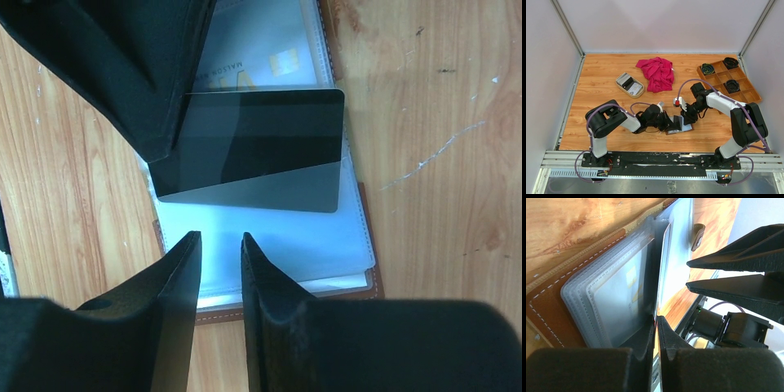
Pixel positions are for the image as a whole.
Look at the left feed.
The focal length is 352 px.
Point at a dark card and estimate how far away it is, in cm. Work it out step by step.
Position in the image: (257, 148)
Opposite edges: (242, 206), (249, 91)
Size in the image = √((249 - 242)² + (206 - 91)²) = 115 px
Real size ≈ 5.1 cm
Depth = focal length · real size / size in the image = 352 · 5.1 / 115 = 15.6 cm
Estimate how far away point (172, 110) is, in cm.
13.3
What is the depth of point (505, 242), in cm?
14.3
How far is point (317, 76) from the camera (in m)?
0.139
